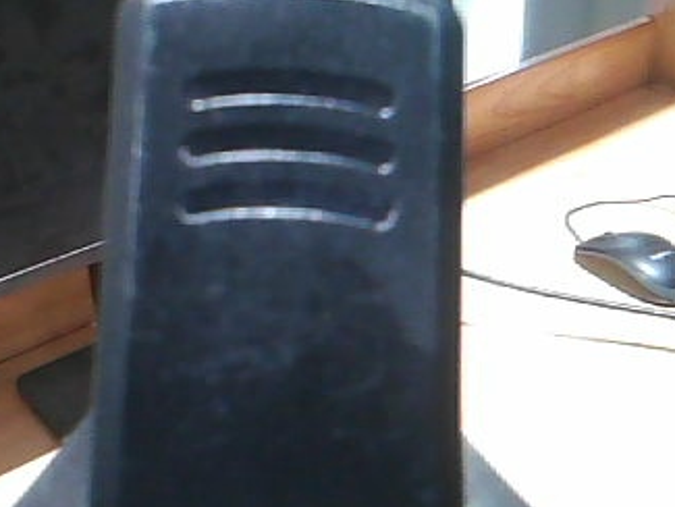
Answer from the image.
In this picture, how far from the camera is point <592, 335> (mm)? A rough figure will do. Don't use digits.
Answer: Eight hundred ten millimetres
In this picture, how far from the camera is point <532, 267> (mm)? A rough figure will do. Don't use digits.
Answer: Nine hundred twenty-five millimetres
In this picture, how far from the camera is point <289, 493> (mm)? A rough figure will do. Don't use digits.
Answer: Eighty-one millimetres
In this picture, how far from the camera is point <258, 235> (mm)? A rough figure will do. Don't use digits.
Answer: Eighty-six millimetres
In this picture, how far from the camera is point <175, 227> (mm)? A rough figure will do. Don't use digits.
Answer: Eighty-five millimetres
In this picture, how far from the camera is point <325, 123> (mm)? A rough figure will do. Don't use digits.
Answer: Eighty-nine millimetres
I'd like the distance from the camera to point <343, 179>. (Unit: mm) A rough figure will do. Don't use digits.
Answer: Eighty-eight millimetres
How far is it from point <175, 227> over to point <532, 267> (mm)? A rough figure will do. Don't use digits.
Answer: Eight hundred fifty-nine millimetres
